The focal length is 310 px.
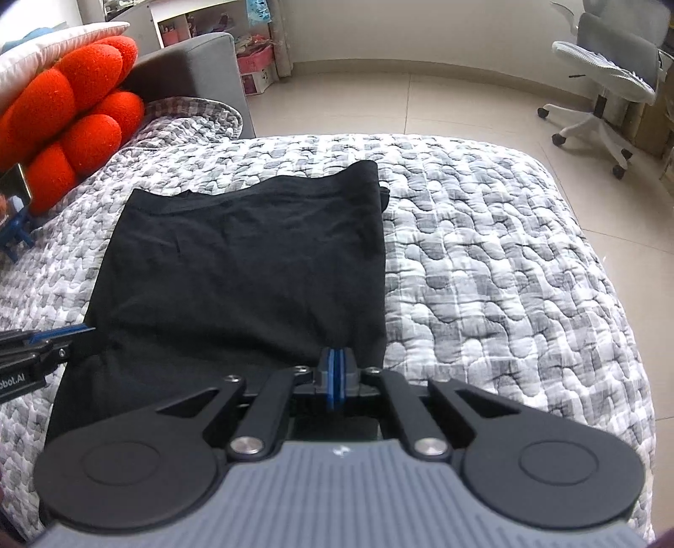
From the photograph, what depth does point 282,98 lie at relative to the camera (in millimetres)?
1578

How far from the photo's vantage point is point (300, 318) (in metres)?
0.193

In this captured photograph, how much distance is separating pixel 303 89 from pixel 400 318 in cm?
186.4

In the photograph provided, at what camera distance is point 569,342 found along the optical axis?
0.557 feet

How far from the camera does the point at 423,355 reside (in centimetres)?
18.0

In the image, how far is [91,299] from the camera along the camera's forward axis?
21.7 centimetres

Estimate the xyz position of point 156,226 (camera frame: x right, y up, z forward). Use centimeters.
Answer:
(-16.9, 5.0, 25.5)

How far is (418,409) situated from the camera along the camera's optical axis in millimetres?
71

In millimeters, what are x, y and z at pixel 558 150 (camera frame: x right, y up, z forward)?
(1020, 597, 1090)

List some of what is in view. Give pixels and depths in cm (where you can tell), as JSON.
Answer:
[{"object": "red lobed cushion", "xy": [80, 106]}, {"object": "black garment", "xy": [244, 261], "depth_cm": 21.8}, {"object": "office chair", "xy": [606, 63]}, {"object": "grey-and-white quilt", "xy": [505, 253], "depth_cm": 22.2}]

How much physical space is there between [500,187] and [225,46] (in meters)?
0.678

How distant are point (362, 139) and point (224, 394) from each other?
1.139ft

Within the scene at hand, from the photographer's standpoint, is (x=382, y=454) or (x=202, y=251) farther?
(x=202, y=251)

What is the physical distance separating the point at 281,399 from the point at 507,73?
2284mm

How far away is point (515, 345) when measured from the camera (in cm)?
17.6

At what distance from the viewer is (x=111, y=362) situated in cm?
18.4

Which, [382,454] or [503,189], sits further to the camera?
[503,189]

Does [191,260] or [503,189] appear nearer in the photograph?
[191,260]
